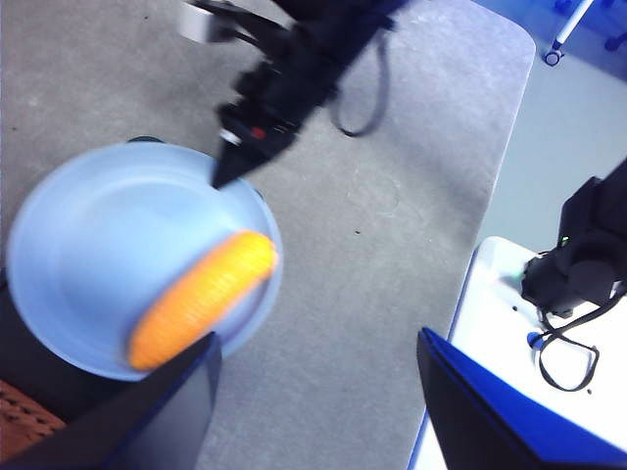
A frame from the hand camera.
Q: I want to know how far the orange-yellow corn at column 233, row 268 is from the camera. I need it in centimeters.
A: About 37.5 cm from the camera.
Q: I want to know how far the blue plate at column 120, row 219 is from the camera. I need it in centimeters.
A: About 38.7 cm from the camera.
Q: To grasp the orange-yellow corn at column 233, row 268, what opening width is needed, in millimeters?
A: I'd estimate 48 mm.
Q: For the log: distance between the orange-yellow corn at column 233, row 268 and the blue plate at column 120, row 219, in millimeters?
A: My estimate is 109 mm.
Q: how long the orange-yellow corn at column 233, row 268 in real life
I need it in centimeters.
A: I'd guess 14.7 cm.
